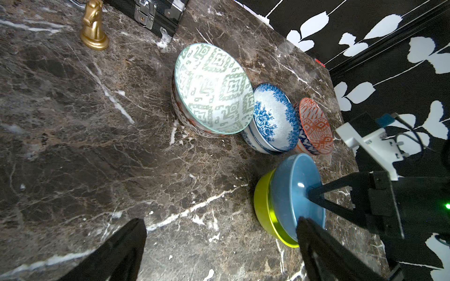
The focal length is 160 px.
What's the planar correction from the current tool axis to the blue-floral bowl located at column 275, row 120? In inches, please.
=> The sideways and vertical offset from the gripper's axis to the blue-floral bowl located at column 275, row 120 is 4.3 in right and 1.1 in down.
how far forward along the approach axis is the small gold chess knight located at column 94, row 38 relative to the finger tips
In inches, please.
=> About 6.3 in.
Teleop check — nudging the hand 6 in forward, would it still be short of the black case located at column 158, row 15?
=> Yes.
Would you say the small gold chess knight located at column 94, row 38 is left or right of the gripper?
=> Left for the small gold chess knight located at column 94, row 38.
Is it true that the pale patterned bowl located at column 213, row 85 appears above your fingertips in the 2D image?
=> Yes.
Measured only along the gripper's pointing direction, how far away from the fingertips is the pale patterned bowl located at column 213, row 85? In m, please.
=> The pale patterned bowl located at column 213, row 85: 0.193 m.
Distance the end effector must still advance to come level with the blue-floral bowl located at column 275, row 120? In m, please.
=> 0.230 m.
